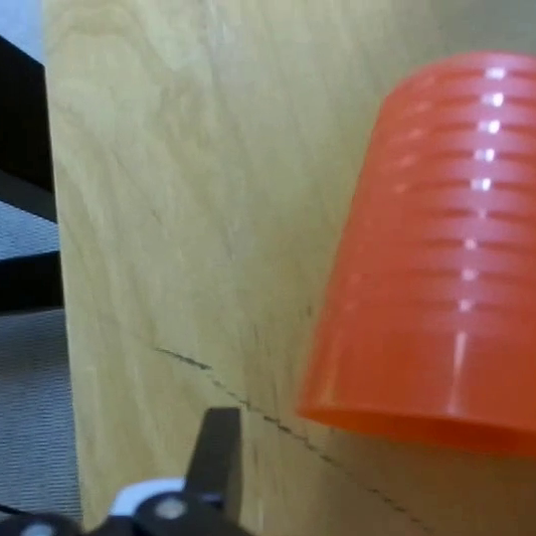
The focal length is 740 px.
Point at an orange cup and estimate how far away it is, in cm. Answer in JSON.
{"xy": [470, 250], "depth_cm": 14.7}
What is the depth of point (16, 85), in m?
0.533
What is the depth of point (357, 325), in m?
0.155
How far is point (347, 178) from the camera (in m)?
0.227
